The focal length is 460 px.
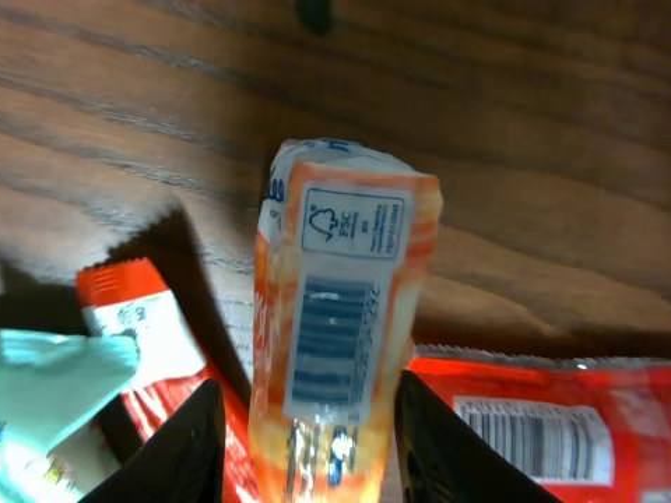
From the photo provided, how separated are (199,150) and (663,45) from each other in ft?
0.427

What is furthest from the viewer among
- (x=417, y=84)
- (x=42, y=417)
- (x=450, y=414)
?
(x=417, y=84)

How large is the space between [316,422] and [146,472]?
0.035 metres

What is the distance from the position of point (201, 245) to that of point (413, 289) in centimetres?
6.7

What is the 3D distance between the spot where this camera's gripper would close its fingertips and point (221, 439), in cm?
1.9

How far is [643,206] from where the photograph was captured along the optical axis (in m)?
0.145

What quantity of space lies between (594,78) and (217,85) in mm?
103

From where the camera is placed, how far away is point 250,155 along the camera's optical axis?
0.121 meters

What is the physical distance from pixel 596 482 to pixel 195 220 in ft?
0.435

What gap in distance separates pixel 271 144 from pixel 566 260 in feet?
0.319

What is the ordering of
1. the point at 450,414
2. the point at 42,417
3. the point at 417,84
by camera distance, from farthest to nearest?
1. the point at 417,84
2. the point at 42,417
3. the point at 450,414

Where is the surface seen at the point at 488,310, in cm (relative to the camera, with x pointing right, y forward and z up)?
(4.8, 14.7, -1.9)

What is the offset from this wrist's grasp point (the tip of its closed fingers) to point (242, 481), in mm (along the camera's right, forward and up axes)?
(-21, 44, -37)

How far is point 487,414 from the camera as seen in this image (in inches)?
5.12

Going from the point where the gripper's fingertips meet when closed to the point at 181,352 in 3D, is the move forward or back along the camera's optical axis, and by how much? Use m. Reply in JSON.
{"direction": "forward", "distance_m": 0.022}

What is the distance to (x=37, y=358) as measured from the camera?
0.108 metres

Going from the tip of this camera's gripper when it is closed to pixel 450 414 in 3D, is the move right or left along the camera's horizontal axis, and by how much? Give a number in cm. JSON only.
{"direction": "right", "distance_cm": 2.6}

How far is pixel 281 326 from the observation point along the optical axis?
82 mm

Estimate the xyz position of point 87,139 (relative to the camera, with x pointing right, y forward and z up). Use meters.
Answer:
(-0.064, 0.112, 0.029)

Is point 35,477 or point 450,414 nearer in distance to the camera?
point 450,414

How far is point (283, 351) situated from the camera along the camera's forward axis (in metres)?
0.082

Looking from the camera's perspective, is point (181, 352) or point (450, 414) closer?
point (450, 414)

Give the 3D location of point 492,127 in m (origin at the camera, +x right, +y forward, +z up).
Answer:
(0.044, 0.130, 0.034)

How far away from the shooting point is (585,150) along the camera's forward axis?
0.136 metres

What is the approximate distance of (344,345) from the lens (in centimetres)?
8.2

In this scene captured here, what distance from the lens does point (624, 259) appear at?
0.491 ft
